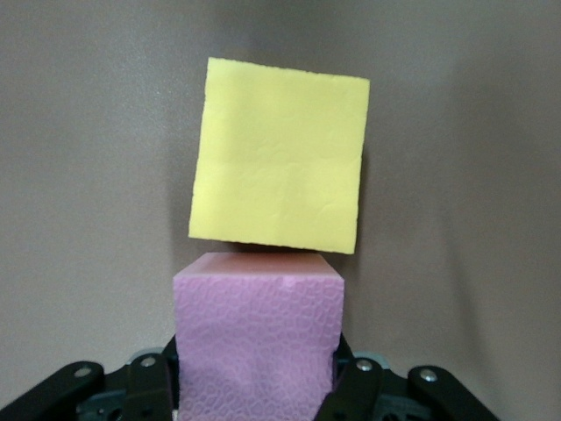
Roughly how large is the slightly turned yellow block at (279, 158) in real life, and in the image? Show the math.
Physical size ≈ 6.3 cm
Edges: (271, 243), (289, 69)
Apparent size = √((289 - 271)² + (243 - 69)²) = 175 px
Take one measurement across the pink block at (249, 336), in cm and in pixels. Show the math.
Physical size ≈ 5.7 cm
Edges: (176, 336), (338, 336)
Apparent size = 338 - 176 = 162 px
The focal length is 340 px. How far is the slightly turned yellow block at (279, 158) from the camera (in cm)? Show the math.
Distance = focal length · physical size / apparent size = 340 · 6.3 / 175 = 12.2 cm
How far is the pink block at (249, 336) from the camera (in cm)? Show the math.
Distance = focal length · physical size / apparent size = 340 · 5.7 / 162 = 12.0 cm
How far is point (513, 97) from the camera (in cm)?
18.4
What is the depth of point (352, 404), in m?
0.088
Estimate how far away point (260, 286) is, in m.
0.116
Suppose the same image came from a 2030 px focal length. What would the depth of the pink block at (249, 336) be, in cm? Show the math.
Distance = focal length · physical size / apparent size = 2030 · 5.7 / 162 = 71.4 cm
